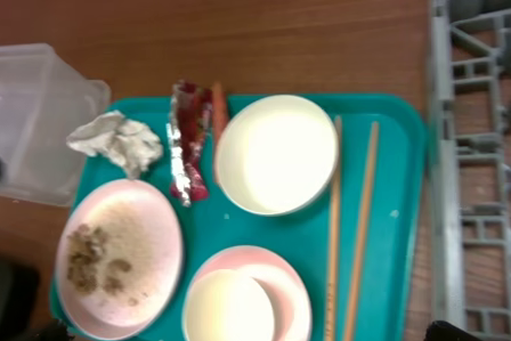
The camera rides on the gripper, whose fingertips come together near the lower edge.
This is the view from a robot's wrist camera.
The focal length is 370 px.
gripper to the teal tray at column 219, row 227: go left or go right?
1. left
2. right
1
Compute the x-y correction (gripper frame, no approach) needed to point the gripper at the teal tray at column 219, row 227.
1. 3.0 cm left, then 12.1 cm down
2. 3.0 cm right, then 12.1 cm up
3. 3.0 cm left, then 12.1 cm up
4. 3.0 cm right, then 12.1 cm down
1
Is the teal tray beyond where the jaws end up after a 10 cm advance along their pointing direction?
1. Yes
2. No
1
